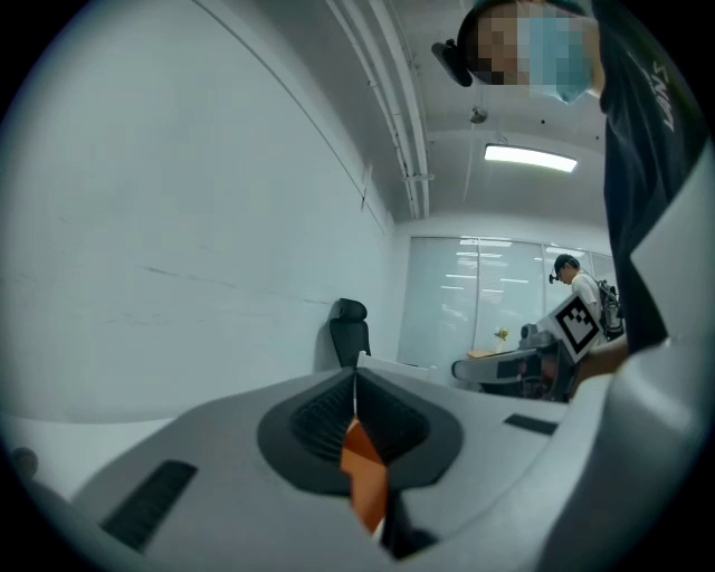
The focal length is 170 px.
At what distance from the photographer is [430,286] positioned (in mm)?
2401

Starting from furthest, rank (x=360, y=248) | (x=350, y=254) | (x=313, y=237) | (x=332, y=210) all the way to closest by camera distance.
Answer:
1. (x=360, y=248)
2. (x=350, y=254)
3. (x=332, y=210)
4. (x=313, y=237)

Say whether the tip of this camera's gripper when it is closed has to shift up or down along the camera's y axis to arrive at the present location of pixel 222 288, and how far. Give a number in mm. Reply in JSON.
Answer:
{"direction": "up", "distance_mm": 44}

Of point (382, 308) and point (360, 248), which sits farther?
point (382, 308)

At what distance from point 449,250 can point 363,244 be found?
1.574 meters

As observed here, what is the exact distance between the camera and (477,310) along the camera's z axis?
6.870 feet

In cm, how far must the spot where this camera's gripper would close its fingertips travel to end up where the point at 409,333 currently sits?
251.7

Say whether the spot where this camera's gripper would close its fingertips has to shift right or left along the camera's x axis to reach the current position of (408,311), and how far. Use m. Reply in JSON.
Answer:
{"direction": "right", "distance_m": 0.805}

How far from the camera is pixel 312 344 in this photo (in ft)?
3.328

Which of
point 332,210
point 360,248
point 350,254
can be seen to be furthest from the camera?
point 360,248

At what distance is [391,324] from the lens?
2.491m

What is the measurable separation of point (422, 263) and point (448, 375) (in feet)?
5.676

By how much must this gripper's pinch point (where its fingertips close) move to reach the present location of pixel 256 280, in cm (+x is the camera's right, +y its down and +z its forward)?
(-41.8, -7.6, 53.9)

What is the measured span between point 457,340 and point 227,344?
8.480 feet

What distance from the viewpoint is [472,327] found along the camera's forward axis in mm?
2086

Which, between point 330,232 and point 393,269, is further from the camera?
point 393,269

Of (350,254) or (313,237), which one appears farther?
(350,254)

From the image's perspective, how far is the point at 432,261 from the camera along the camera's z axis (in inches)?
96.20

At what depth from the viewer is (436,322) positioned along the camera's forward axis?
228.9cm

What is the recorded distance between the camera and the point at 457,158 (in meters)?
2.071

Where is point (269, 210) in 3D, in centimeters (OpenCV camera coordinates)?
(-37.4, -33.6, 66.6)

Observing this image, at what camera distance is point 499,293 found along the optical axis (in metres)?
2.001

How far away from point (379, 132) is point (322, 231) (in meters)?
2.024

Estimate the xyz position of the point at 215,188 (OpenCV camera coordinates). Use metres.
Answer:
(-0.485, -0.342, 0.438)

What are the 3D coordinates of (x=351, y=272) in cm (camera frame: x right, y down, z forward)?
(-2.6, -12.0, 141.4)

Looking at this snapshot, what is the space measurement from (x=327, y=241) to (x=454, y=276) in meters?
2.052

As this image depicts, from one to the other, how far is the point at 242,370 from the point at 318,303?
57.6 cm
